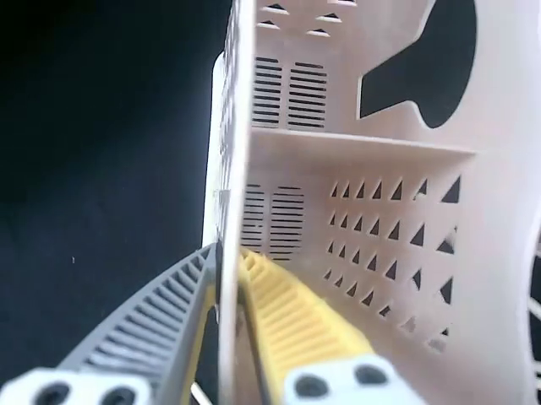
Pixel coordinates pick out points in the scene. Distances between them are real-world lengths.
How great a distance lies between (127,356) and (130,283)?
0.613ft

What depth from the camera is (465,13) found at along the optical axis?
261mm

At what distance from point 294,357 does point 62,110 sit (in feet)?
0.913

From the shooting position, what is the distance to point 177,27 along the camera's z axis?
288 millimetres

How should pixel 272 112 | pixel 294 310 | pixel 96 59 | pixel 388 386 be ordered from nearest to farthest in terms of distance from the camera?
pixel 388 386, pixel 294 310, pixel 272 112, pixel 96 59

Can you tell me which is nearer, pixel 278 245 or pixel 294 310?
pixel 294 310

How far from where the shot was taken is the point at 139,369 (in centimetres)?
8.2

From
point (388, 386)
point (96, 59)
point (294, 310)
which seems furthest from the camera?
point (96, 59)

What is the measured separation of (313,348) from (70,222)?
241 mm

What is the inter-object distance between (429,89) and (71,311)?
285 mm

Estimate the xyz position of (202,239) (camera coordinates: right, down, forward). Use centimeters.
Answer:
(-4.0, 2.9, 26.2)

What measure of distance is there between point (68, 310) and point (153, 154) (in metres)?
0.122

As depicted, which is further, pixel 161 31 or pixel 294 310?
pixel 161 31

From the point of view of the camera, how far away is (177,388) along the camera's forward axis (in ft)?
0.281

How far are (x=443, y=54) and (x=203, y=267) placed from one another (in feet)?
0.751

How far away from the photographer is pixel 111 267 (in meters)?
0.264

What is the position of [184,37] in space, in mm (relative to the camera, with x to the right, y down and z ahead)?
(-57, -119, 287)

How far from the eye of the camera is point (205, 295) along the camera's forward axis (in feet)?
0.379

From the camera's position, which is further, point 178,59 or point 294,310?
point 178,59

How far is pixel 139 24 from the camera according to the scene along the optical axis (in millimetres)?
293

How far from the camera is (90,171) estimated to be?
11.05 inches

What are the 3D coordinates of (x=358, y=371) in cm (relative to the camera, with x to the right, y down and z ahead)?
(2.0, 3.6, 8.0)

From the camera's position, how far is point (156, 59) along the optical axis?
28.7 centimetres
